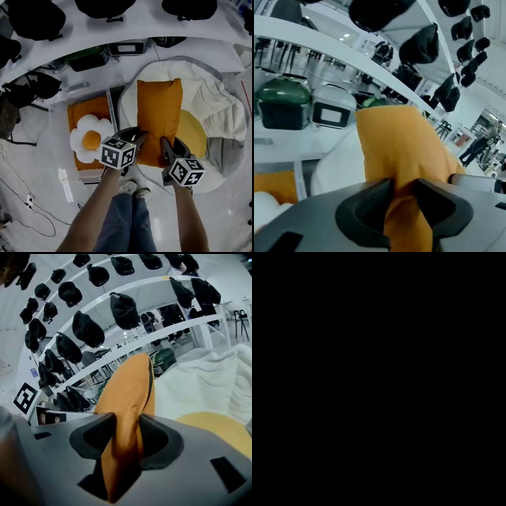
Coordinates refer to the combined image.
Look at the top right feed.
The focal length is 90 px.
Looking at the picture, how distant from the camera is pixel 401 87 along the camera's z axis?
0.47m

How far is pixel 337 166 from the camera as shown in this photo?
0.36 m

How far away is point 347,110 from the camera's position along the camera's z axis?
24.22 inches

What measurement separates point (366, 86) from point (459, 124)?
2.91 metres

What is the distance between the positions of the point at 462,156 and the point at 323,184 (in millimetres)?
2689

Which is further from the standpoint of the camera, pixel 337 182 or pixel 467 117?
pixel 467 117

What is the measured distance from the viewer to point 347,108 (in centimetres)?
61.0

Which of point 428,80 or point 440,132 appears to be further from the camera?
point 440,132

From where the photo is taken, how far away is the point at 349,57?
0.29 metres

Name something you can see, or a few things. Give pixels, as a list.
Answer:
- orange pillow (395, 140)

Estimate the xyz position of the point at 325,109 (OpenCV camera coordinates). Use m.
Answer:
(-0.340, -0.104, 0.563)

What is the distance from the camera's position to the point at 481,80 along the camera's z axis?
2.01 m

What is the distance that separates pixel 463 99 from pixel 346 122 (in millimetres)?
5123

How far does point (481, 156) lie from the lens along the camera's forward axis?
1.28m

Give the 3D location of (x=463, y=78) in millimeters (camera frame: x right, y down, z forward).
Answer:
(1009, -641, 814)

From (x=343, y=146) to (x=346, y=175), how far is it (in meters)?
0.14

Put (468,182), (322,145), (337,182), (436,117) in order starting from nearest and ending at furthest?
(468,182), (337,182), (322,145), (436,117)

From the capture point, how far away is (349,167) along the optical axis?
0.39 meters
